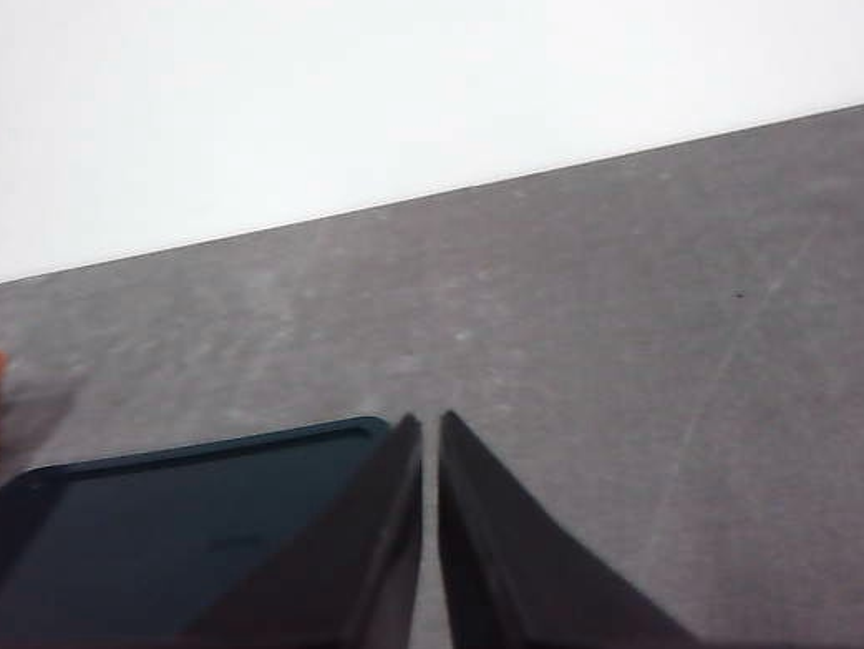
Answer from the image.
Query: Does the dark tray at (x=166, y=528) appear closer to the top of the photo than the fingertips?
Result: no
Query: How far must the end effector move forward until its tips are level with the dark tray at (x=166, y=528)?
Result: 23.7 centimeters
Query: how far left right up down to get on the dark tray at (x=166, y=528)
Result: 14.7 centimeters left; 22.4 centimeters down
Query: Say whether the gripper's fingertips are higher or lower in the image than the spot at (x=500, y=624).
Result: higher
